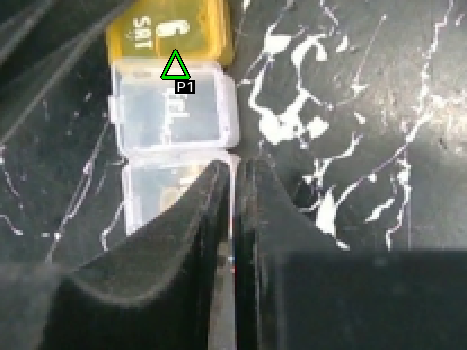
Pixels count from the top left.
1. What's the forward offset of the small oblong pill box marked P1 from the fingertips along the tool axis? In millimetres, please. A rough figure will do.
50
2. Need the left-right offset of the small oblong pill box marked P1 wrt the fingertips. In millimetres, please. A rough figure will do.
21 left
